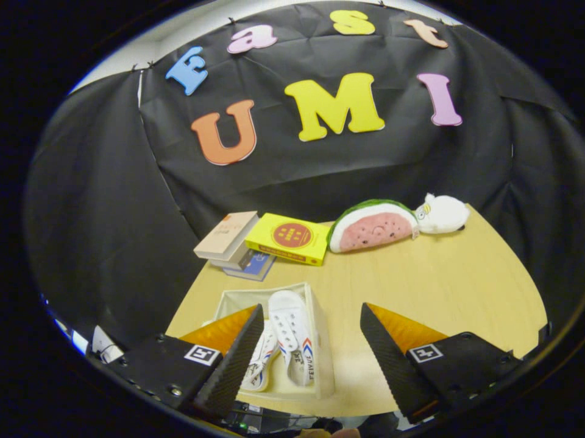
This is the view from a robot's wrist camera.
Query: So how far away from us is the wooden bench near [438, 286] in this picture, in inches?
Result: Roughly 15 inches from the viewpoint.
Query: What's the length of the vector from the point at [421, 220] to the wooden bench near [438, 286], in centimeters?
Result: Close to 27 centimeters.
